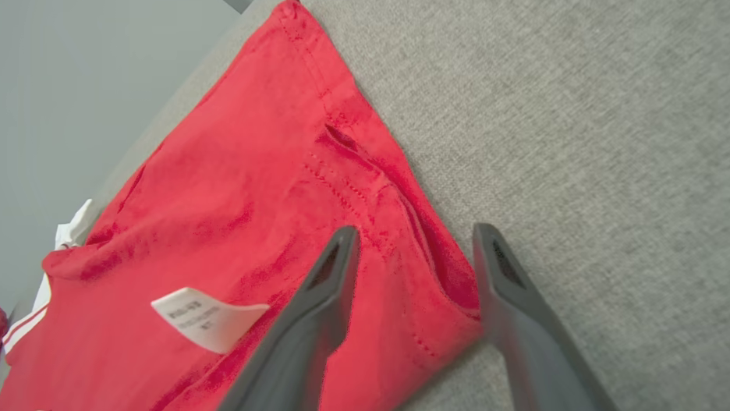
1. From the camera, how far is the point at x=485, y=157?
Somewhere near 11.9 cm.
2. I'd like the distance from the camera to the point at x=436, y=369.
Depth: 10.9 cm.
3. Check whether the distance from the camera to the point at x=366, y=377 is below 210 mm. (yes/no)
yes
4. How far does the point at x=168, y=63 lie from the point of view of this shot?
It's about 67.6 cm away.
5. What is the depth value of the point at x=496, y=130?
12.0 cm.
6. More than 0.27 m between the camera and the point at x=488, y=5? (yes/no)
no
